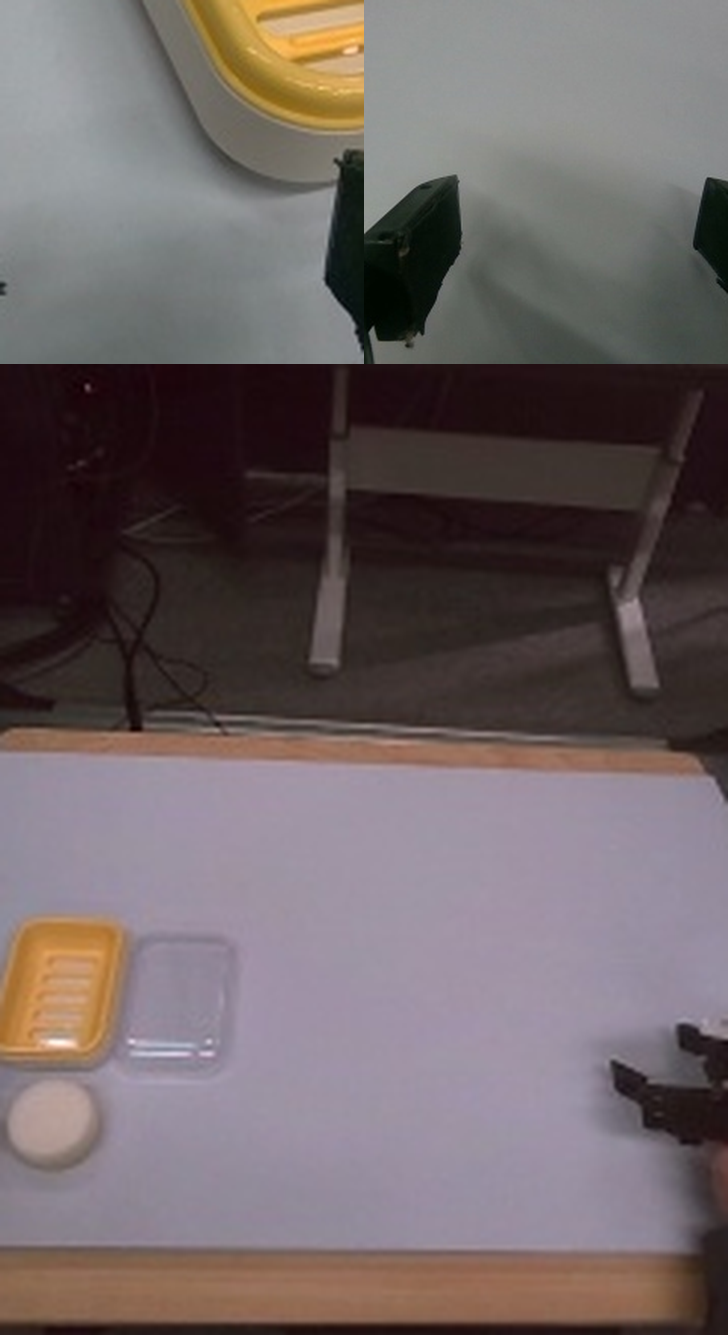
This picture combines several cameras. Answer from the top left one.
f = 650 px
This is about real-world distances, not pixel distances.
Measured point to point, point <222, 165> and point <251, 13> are 2 in apart.
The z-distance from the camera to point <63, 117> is 6 in.
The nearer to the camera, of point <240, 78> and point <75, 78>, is point <240, 78>.
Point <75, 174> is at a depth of 6 in.
